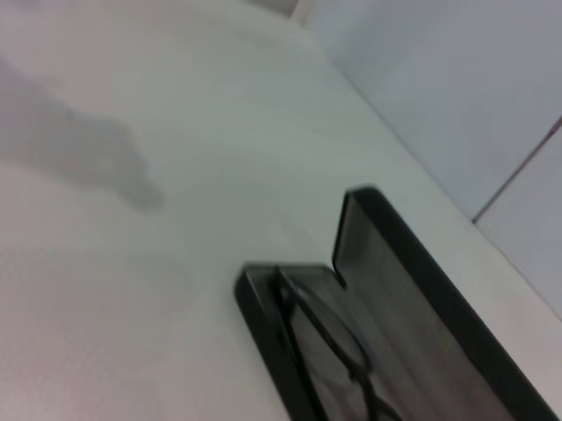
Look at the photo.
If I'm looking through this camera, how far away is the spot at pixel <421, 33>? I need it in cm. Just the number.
58.1
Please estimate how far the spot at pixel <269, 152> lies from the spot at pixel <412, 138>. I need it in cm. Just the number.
22.4
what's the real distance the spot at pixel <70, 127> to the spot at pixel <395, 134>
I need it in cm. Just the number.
38.4
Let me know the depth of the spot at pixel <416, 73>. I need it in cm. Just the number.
58.6
